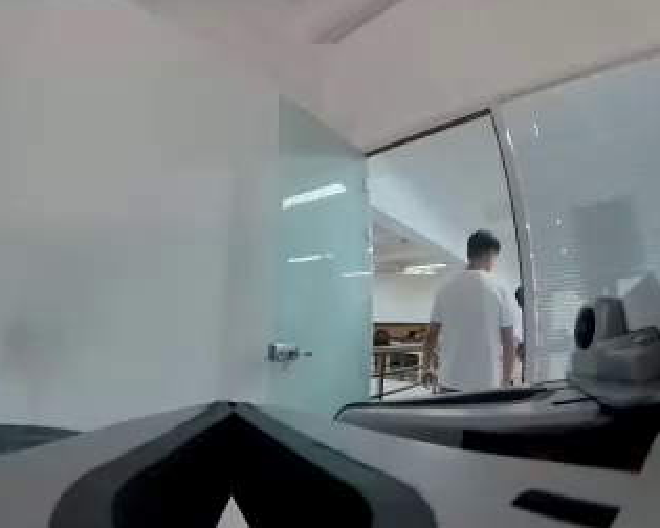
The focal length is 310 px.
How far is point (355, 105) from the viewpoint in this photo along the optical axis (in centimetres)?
229.1

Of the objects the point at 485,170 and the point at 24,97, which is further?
the point at 485,170

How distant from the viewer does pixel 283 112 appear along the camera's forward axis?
159.4 centimetres

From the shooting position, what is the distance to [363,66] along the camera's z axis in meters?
2.297

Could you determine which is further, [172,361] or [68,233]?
[172,361]

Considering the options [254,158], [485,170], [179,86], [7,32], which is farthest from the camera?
[485,170]

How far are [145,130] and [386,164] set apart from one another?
176.5 cm

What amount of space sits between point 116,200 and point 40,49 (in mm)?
695

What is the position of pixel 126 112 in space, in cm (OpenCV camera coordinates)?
(-76.7, -61.5, 98.6)

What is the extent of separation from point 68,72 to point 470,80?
7.127 feet

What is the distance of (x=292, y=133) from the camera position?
1630 mm

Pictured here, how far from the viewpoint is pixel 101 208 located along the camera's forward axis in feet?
2.932

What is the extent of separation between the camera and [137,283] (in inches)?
38.68

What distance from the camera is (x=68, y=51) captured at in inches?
30.94

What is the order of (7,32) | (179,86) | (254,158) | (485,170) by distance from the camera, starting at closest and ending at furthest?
(7,32) → (179,86) → (254,158) → (485,170)

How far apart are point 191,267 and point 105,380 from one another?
0.543 m

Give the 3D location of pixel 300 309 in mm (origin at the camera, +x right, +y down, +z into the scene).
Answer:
(-136, 219, 1534)

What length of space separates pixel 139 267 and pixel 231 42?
1.685 meters

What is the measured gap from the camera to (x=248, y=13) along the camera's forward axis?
1847 millimetres

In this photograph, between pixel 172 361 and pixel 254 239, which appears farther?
pixel 254 239

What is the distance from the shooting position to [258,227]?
1.484 metres

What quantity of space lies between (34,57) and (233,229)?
3.611 ft

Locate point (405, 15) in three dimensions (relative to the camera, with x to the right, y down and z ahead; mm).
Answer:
(690, -1853, 2115)
